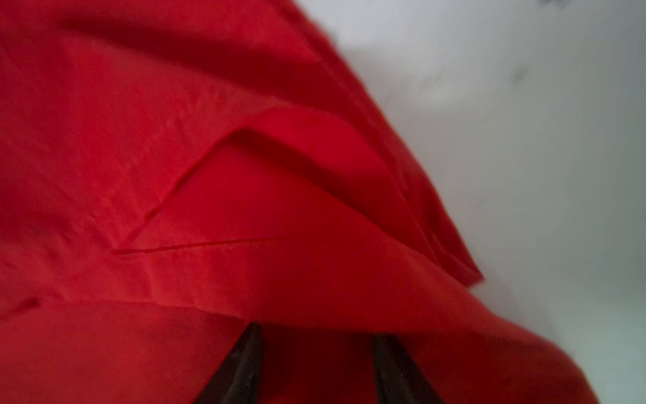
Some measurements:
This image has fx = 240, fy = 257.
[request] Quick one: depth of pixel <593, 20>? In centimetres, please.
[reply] About 9.5 centimetres.
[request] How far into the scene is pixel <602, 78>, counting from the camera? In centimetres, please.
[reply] About 9.5 centimetres.
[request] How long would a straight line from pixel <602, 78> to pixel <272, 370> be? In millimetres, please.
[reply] About 167 millimetres.
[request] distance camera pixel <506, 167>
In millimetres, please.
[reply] About 99 millimetres.
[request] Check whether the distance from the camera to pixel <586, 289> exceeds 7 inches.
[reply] No.
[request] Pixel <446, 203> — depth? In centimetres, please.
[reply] About 10.3 centimetres.
